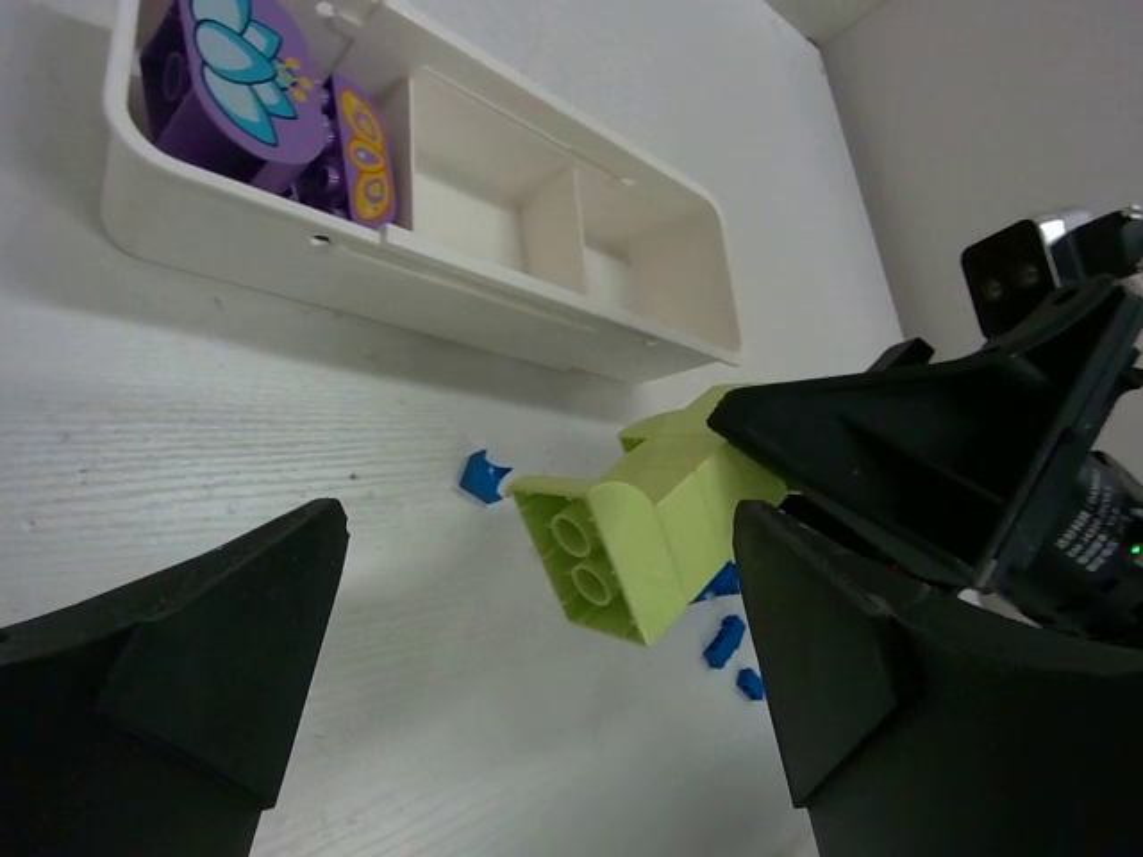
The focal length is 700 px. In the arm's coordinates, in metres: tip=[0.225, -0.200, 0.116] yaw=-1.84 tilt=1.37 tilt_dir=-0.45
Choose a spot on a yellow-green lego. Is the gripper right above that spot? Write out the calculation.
Yellow-green lego: at (633, 543)
Where the gripper would land: (316, 594)
Gap right in the picture ~ 0.035 m
Gap up in the picture ~ 0.001 m
Picture right, in the arm's axes = (cos(yaw), sin(yaw)) = (cos(-1.84), sin(-1.84)) = (-0.266, -0.964)
Picture up, in the arm's axes = (-sin(yaw), cos(yaw)) = (0.964, -0.266)
Move = gap right * picture right + gap up * picture up = 0.035 * (-0.266, -0.964) + 0.001 * (0.964, -0.266) = (-0.008, -0.034) m
Target = tip + move = (0.225, -0.200) + (-0.008, -0.034) = (0.217, -0.234) m
Length of the move = sqrt((-0.008)**2 + (-0.034)**2) = 0.035 m
Lined up (within 0.02 m)? 0.035 >= 0.02, so no
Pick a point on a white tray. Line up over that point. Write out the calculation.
White tray: at (545, 245)
Where the gripper would land: (316, 594)
Gap right in the picture ~ 0.075 m
Gap up in the picture ~ 0.168 m
Picture right, in the arm's axes = (cos(yaw), sin(yaw)) = (cos(-1.84), sin(-1.84)) = (-0.266, -0.964)
Picture up, in the arm's axes = (-sin(yaw), cos(yaw)) = (0.964, -0.266)
Move = gap right * picture right + gap up * picture up = 0.075 * (-0.266, -0.964) + 0.168 * (0.964, -0.266) = (0.142, -0.117) m
Target = tip + move = (0.225, -0.200) + (0.142, -0.117) = (0.367, -0.317) m
Length of the move = sqrt(0.142**2 + (-0.117)**2) = 0.184 m
Already lined up (within 0.02 m)? 0.184 >= 0.02, so no
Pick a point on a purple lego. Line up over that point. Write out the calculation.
Purple lego: at (233, 90)
Where the gripper would land: (316, 594)
Gap right in the picture ~ -0.070 m
Gap up in the picture ~ 0.119 m
Picture right, in the arm's axes = (cos(yaw), sin(yaw)) = (cos(-1.84), sin(-1.84)) = (-0.266, -0.964)
Picture up, in the arm's axes = (-sin(yaw), cos(yaw)) = (0.964, -0.266)
Move = gap right * picture right + gap up * picture up = -0.070 * (-0.266, -0.964) + 0.119 * (0.964, -0.266) = (0.133, 0.036) m
Target = tip + move = (0.225, -0.200) + (0.133, 0.036) = (0.358, -0.164) m
Length of the move = sqrt(0.133**2 + 0.036**2) = 0.138 m
Already lined up (within 0.02 m)? 0.138 >= 0.02, so no
